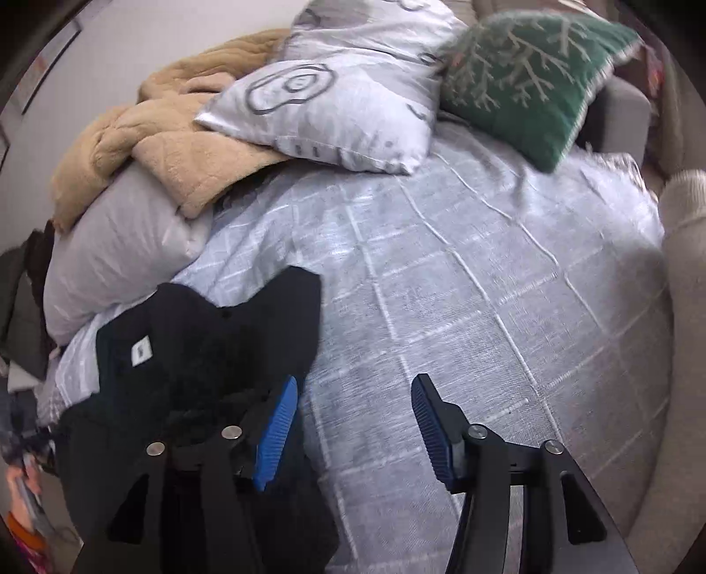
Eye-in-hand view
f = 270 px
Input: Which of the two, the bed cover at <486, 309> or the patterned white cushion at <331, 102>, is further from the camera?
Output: patterned white cushion
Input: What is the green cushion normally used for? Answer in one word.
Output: Resting
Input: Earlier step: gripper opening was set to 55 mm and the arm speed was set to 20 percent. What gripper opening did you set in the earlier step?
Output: I set the gripper opening to 55 mm.
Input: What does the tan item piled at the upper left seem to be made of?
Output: It seems to be made of a soft, fuzzy fabric like fleece.
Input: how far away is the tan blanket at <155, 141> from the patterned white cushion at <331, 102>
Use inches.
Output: 11.1
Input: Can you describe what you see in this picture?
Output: I see my two blue-tipped gripper fingers over a piece of furniture draped in a grey cover with a white grid pattern, with a black garment lying on it and cushions and a tan fuzzy blanket along the back.
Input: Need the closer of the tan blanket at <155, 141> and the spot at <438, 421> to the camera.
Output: spot at <438, 421>
